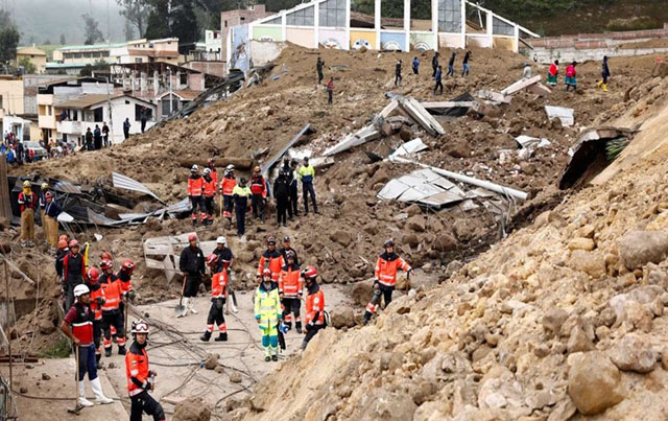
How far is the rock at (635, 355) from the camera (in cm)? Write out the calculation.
Edge pixels: (607, 353), (658, 353)
Real size ~ 30.9 cm
Size in the image = 658 - 607 = 51 px
Focal length ~ 860 px
Depth = focal length * real size / size in the image = 860 * 30.9 / 51 = 521.1 cm
